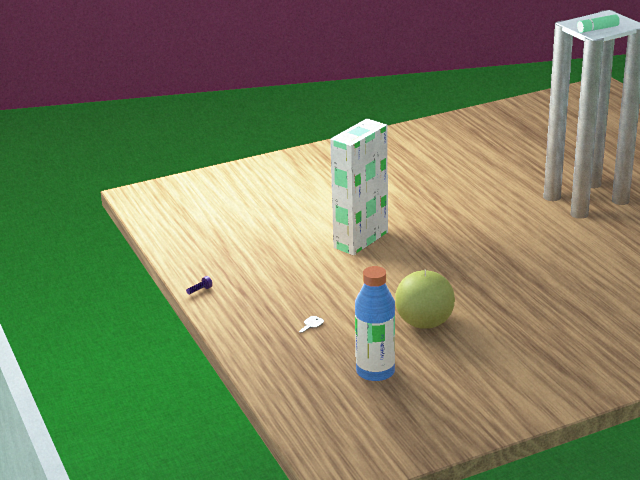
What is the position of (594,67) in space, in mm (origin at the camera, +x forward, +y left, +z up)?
(1890, -419, 263)

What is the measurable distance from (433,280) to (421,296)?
0.102 ft

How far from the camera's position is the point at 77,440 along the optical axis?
2.759m

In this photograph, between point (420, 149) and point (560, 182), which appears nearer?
point (560, 182)

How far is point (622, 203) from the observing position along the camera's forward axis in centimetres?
205.6

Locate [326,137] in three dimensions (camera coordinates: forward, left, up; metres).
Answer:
(4.087, -0.021, 0.338)

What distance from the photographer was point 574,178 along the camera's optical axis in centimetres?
199.7

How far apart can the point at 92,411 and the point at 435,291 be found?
53.58 inches

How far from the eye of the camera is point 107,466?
2.679m

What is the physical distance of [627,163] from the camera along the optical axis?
79.49 inches

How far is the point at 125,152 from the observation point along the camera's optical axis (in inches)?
158.84

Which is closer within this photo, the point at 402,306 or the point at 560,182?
the point at 402,306

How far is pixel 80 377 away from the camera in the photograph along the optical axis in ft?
9.728

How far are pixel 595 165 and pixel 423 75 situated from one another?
8.125 feet

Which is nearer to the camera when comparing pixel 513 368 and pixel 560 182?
pixel 513 368

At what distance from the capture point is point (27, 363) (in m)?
3.022

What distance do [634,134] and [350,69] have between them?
2.568 metres
